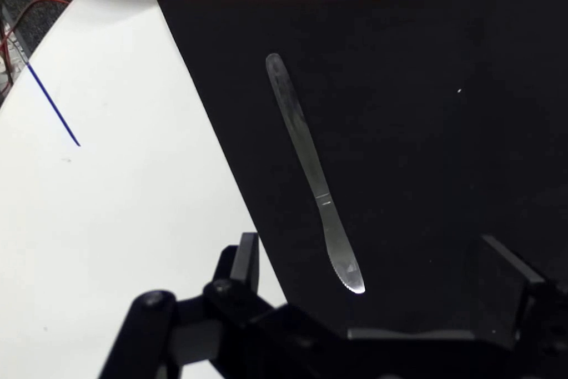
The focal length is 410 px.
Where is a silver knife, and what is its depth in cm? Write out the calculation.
Position in the image: (340, 252)
Edges: (269, 55), (355, 292)
Apparent size = sqrt((355 - 269)**2 + (292 - 55)**2) = 252 px
Real size ~ 20.8 cm
Distance = focal length * real size / apparent size = 410 * 20.8 / 252 = 33.8 cm
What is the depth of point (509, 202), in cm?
32.1
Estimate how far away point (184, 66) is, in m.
0.288
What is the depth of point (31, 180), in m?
0.324
